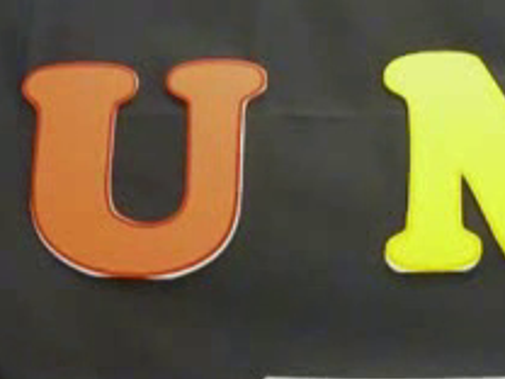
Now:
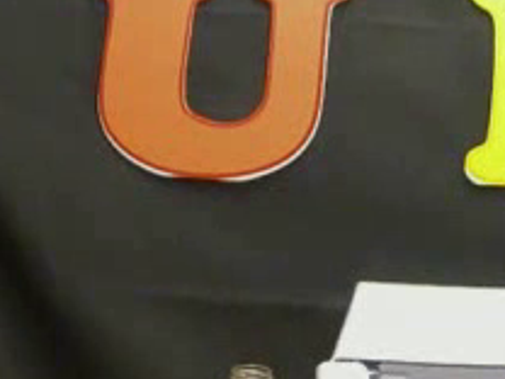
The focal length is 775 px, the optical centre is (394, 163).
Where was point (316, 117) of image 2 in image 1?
[237, 213]
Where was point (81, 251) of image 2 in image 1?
[25, 347]
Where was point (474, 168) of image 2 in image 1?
[394, 256]
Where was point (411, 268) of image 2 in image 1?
[333, 358]
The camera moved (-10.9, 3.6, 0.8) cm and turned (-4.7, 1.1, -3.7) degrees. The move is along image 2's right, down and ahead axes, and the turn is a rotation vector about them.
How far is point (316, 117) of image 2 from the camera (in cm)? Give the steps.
In image 1: (237, 213)
Lens distortion: too large to triangulate
Estimated depth ≈ 85.5 cm
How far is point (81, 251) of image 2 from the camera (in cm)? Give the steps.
In image 1: (25, 347)
Lens distortion: too large to triangulate
Estimated depth ≈ 80.8 cm
